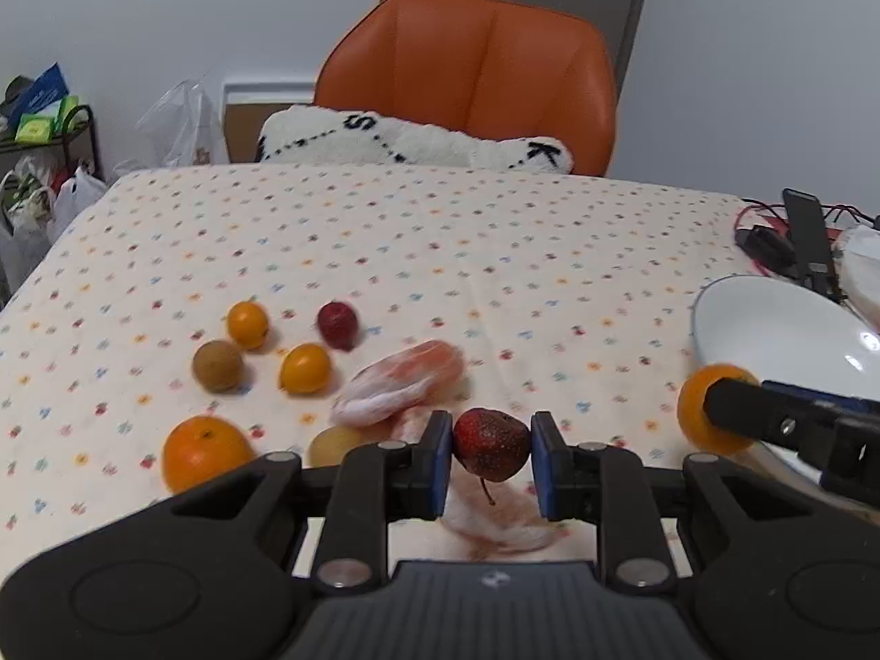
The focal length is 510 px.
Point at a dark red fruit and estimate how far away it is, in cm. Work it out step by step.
Position in the image: (491, 450)
Opposite edges: (491, 409), (491, 482)
Span in the image = 482 - 409 = 73 px
Actual span ≈ 2.1 cm
Distance = focal length · actual span / span in the image = 510 · 2.1 / 73 = 14.7 cm
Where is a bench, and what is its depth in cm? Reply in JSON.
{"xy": [432, 257], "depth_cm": 36.0}
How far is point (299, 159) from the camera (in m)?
0.675
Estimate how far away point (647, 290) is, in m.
0.373
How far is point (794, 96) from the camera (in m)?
0.978
